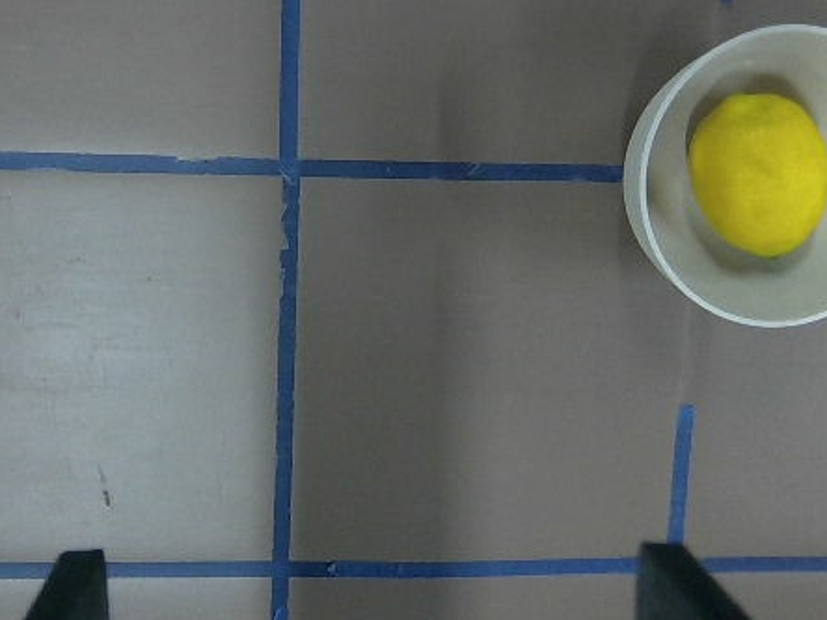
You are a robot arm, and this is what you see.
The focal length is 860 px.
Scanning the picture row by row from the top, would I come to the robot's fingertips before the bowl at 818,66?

No.

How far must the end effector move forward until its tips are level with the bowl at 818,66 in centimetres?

30.5 centimeters.

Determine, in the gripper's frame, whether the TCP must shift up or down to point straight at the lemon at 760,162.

Up.

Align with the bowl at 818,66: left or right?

Right.

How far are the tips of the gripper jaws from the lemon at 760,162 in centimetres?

38.0 centimeters.

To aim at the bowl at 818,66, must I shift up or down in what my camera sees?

Up.

